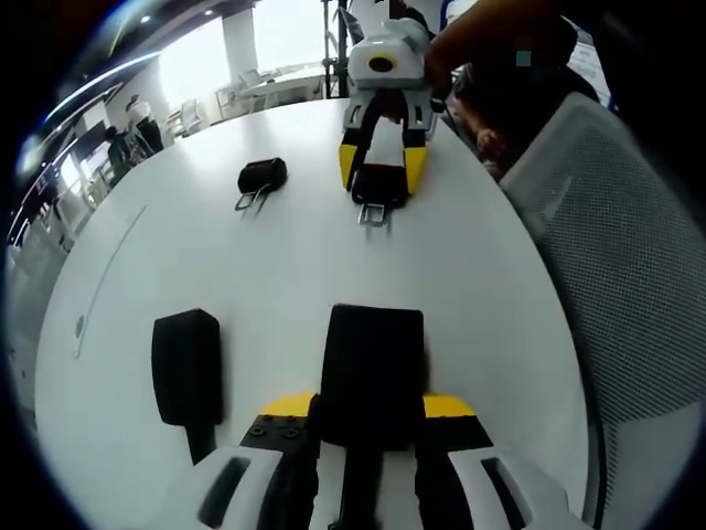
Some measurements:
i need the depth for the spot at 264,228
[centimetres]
20.0 cm.

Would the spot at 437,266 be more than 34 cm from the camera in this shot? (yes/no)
No.

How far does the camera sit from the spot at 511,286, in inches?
6.3 in.

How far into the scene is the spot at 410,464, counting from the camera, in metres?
0.099 m.

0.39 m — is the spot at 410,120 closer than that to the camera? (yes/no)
Yes.

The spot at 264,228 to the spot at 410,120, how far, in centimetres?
18.1 cm.

